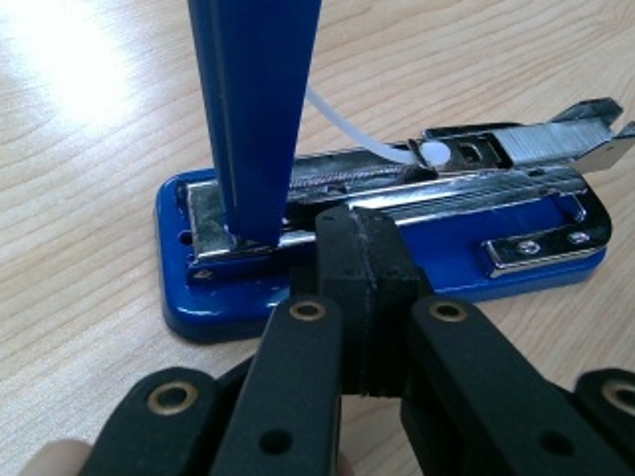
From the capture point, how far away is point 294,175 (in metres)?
0.105

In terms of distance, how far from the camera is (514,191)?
121mm

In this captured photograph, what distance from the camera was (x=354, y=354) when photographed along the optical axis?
0.064m

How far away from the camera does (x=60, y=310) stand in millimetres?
105

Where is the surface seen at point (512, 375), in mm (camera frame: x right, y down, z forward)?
(19, 14, 43)

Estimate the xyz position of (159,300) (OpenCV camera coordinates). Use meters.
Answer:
(-0.041, 0.016, 0.111)

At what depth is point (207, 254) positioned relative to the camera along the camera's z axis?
10.0 centimetres

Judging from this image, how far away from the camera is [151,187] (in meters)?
0.131

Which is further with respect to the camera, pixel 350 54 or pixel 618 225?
pixel 350 54

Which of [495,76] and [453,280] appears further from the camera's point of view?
[495,76]

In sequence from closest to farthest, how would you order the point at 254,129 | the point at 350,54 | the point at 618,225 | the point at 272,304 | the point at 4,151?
the point at 254,129 < the point at 272,304 < the point at 4,151 < the point at 618,225 < the point at 350,54

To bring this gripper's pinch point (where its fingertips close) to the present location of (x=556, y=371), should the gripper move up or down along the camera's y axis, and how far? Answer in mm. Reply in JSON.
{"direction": "down", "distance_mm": 29}

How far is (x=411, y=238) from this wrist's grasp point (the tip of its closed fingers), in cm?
2.3

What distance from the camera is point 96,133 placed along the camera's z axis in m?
0.140

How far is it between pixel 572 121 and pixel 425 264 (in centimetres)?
5.9

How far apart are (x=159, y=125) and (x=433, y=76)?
4.69 inches

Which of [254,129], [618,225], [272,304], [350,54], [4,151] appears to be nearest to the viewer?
[254,129]

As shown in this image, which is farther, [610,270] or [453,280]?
[610,270]

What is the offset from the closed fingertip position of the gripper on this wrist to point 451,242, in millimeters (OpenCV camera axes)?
(31, -5, 11)

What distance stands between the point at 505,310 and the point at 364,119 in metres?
0.086

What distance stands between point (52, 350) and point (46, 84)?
0.102m

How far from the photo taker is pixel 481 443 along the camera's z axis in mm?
38

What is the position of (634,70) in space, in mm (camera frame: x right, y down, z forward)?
(157, -83, 216)

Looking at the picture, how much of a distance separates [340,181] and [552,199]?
0.235 feet

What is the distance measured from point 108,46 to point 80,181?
7.3cm

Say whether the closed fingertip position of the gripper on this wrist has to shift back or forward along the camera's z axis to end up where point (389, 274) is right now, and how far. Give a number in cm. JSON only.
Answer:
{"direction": "back", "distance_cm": 5.1}

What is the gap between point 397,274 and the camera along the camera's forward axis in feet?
0.204
